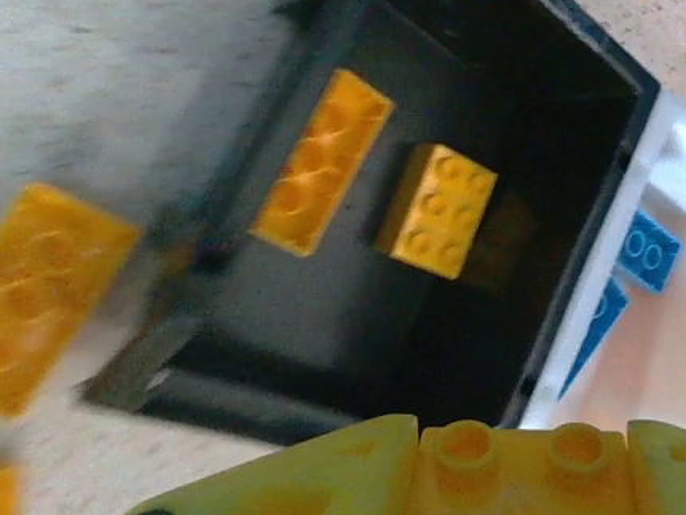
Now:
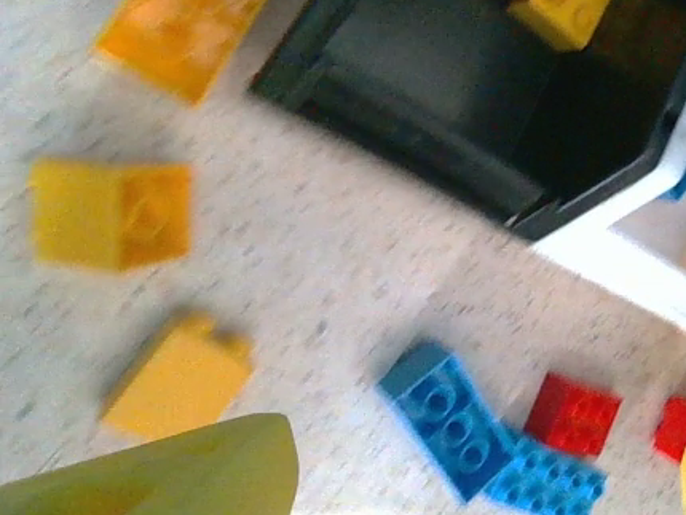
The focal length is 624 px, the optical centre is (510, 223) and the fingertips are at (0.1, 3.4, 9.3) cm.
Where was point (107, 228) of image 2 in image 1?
out of view
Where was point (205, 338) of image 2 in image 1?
out of view
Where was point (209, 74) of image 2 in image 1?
[35, 377]
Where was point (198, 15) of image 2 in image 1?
[19, 324]
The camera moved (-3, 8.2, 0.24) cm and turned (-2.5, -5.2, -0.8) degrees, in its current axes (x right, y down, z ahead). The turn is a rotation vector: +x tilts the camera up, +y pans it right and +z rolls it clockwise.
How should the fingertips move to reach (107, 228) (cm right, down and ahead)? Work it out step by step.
In image 1: out of view, so can't triangulate
Depth by eye ≈ 17.5 cm
Right of the camera ≈ -11.5 cm
Down from the camera ≈ 0.1 cm
Offset = (right, down, depth) - fingertips = (-11.5, 0.1, 17.5) - (0.1, 3.4, 9.3) = (-11.6, -3.3, 8.2) cm
Between the fingers? no
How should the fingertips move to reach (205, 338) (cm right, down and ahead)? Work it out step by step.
In image 1: out of view, so can't triangulate
Depth by eye ≈ 20.8 cm
Right of the camera = (x - centre x) * depth / focal length = (205 - 510) * 20.8 / 624 = -10.2 cm
Down from the camera = (y - centre y) * depth / focal length = (338 - 223) * 20.8 / 624 = 3.8 cm
Offset = (right, down, depth) - fingertips = (-10.2, 3.8, 20.8) - (0.1, 3.4, 9.3) = (-10.3, 0.4, 11.5) cm
Between the fingers? no
